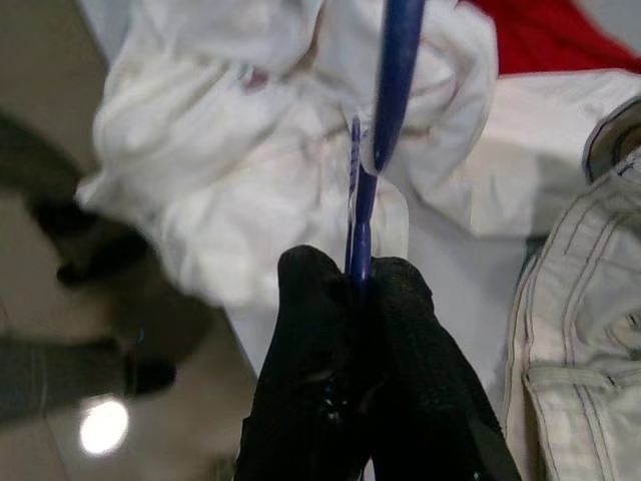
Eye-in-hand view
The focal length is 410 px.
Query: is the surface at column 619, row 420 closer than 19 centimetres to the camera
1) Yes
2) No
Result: 2
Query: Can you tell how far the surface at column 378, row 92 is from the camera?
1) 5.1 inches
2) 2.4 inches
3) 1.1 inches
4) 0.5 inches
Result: 2
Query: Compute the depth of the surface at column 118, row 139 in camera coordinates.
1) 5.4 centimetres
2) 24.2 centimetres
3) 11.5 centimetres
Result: 2
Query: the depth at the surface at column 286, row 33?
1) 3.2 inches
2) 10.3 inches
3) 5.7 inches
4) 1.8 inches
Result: 2
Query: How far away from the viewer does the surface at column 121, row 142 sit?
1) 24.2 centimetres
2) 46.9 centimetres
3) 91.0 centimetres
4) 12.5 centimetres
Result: 1
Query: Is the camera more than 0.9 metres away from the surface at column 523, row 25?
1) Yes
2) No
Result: 2
